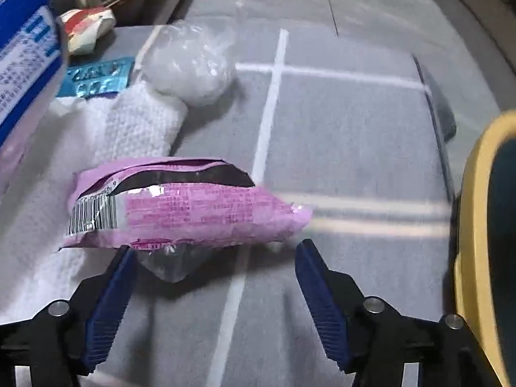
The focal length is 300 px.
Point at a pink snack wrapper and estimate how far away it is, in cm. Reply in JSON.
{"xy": [140, 202], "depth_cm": 12.3}
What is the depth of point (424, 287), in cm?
13.2
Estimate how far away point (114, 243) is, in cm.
12.2
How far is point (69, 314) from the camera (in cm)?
6.9
